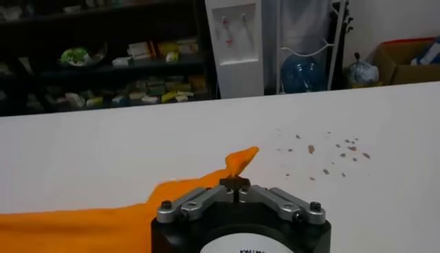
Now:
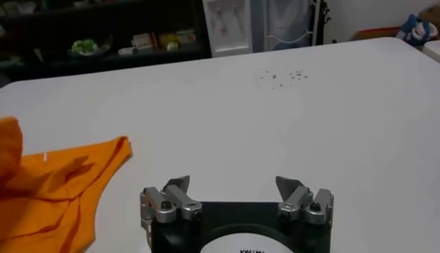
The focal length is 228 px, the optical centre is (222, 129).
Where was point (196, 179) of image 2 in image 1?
out of view
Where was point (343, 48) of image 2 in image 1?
[414, 96]
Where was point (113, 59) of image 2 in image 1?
[107, 70]
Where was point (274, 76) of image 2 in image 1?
[312, 149]
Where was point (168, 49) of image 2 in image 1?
[167, 61]
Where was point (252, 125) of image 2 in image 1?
out of view
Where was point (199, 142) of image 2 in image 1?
out of view
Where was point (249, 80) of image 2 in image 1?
[270, 153]
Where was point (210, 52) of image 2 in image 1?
[214, 66]
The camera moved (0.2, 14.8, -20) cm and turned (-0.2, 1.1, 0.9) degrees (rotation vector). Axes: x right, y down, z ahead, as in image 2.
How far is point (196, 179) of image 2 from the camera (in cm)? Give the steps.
Same point in image 1: out of view, so can't triangulate
Depth by eye ≈ 33.2 cm
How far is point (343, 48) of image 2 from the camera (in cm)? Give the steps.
Same point in image 1: (414, 96)
Lens distortion: small
With the camera's turn undone = (414, 96) rotated by (0.2, -1.1, -0.9) degrees = (406, 93)
Shift in x = 406 − 343 = 63 px
Pixels from centre = 406 − 222 = 184 px
Depth = (focal length × move right − pixels from centre × move ahead) / shift = (228 × 0.2 − 184 × (-20)) / 63 = (45.6 − (-3680)) / 63 = 3725.6 / 63 = 59.1 cm
